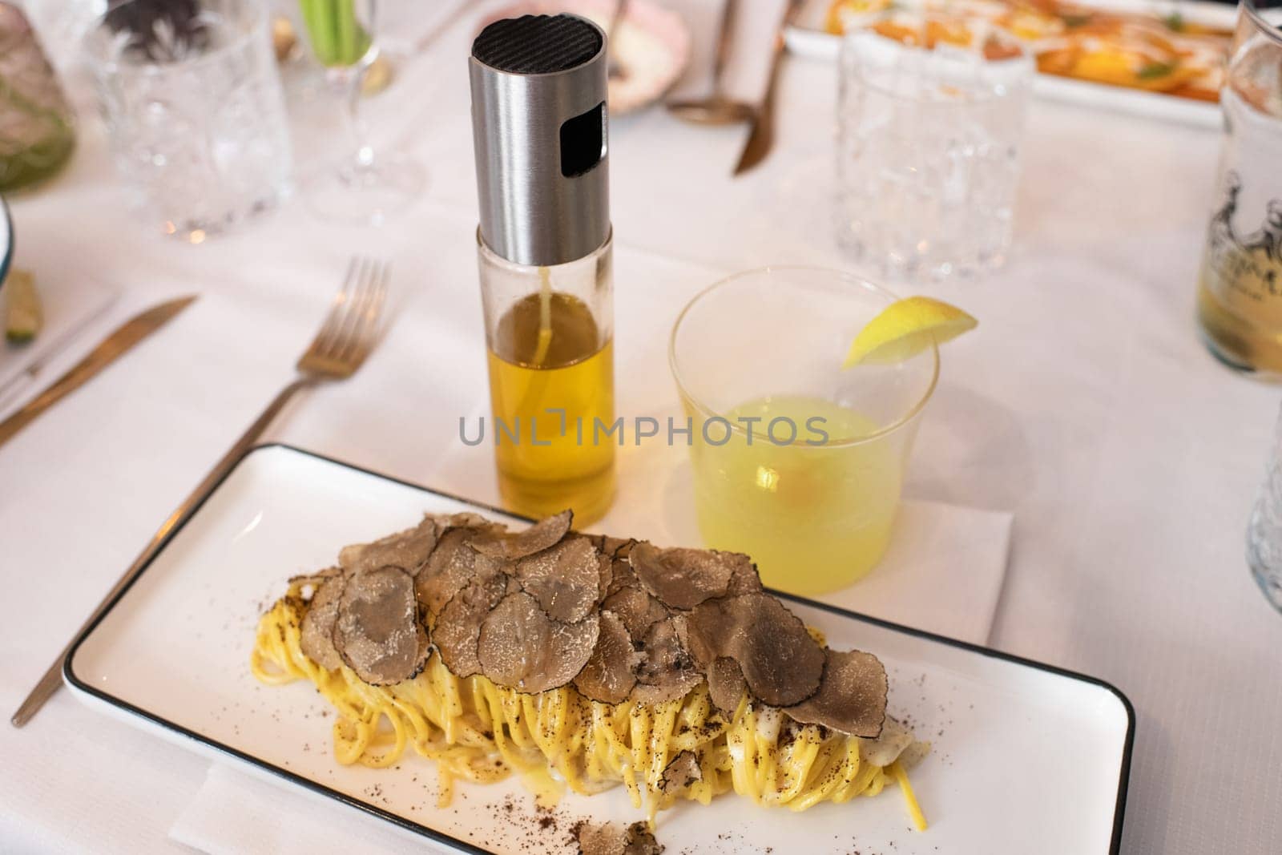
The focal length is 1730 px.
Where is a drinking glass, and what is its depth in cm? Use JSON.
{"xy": [795, 423], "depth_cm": 53.7}
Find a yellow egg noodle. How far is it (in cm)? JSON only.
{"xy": [574, 735], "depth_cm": 46.7}
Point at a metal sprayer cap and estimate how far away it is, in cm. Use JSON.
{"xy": [542, 139], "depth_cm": 45.1}
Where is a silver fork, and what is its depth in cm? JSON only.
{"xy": [313, 369], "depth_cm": 60.4}
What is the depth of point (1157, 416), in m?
0.58
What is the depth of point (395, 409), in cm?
59.4
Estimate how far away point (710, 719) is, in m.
0.46
